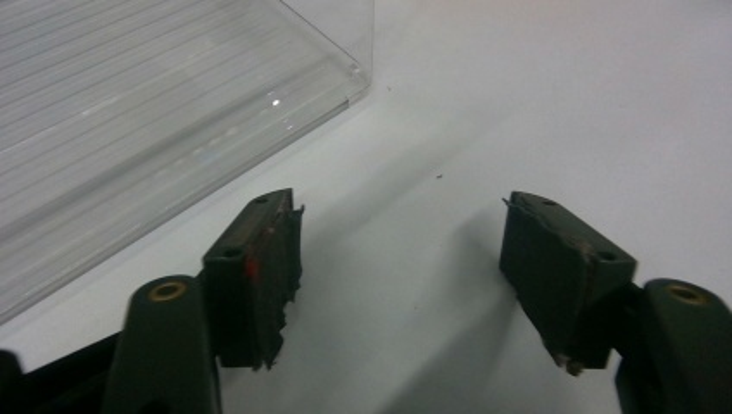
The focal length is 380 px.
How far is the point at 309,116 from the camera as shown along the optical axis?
13.0 centimetres

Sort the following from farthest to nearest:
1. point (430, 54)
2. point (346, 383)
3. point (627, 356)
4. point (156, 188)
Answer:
point (430, 54), point (156, 188), point (346, 383), point (627, 356)

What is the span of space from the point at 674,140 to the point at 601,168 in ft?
0.103

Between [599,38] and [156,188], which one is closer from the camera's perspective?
[156,188]

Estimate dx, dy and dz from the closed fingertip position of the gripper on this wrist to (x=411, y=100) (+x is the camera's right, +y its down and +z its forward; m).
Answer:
(0.007, -0.042, 0.028)

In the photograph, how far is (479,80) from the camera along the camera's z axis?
145 millimetres

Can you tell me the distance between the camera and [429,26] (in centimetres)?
16.0

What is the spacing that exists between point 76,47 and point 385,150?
5.40 inches

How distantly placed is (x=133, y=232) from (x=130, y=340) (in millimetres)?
75

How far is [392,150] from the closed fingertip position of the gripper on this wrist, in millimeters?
27

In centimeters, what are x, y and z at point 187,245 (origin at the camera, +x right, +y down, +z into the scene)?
(-5.3, 1.1, 11.1)

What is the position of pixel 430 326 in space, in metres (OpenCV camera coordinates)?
(0.017, 0.032, 0.100)

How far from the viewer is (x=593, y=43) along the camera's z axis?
6.12 inches

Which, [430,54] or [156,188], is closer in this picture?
[156,188]

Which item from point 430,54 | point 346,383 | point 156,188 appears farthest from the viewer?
point 430,54

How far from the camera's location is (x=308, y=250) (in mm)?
111

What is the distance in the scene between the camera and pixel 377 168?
12.5cm

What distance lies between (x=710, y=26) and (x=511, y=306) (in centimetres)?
16.1

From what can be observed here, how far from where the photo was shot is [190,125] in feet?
0.439

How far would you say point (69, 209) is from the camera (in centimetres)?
11.9

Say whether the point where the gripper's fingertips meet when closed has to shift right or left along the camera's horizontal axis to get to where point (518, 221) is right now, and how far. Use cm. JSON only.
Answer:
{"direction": "right", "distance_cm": 2.5}

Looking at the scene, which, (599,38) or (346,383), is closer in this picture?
(346,383)

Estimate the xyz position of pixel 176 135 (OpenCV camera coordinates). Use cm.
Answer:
(-6.7, -2.6, 13.2)

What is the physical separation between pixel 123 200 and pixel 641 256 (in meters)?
0.161

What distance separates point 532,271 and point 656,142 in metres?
0.091

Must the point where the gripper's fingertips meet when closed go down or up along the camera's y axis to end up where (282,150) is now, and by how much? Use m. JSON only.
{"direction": "up", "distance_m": 0.021}

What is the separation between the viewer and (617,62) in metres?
0.150
